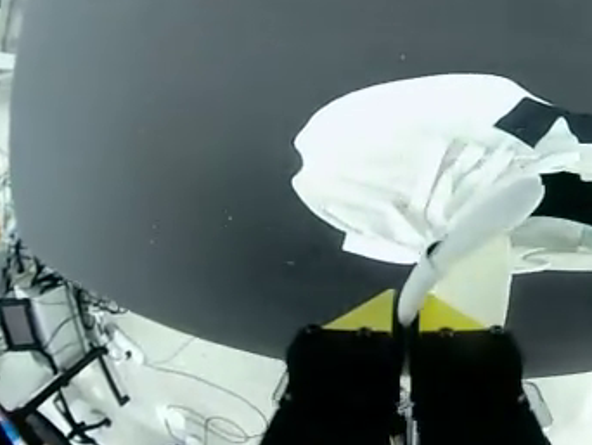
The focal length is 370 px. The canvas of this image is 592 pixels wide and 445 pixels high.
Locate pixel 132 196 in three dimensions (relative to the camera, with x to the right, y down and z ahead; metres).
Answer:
(-0.154, -0.017, 0.315)

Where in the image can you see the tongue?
(471, 234)

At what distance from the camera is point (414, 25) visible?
20.7 centimetres

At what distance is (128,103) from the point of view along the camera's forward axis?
0.29 m

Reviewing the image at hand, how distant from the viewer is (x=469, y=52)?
201 millimetres

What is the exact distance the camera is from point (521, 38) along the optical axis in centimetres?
18.6

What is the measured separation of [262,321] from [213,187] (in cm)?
11.5

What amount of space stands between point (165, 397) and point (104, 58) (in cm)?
168.6

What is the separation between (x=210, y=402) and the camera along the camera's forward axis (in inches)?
57.66

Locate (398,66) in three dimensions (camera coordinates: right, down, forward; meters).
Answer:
(0.065, -0.103, 0.218)

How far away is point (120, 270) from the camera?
34.6 cm

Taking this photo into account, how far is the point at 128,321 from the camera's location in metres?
1.48

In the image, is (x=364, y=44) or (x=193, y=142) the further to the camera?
(x=193, y=142)

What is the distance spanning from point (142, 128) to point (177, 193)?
65 mm

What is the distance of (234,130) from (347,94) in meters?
0.09

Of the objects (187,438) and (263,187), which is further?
(187,438)

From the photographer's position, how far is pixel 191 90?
27.0cm
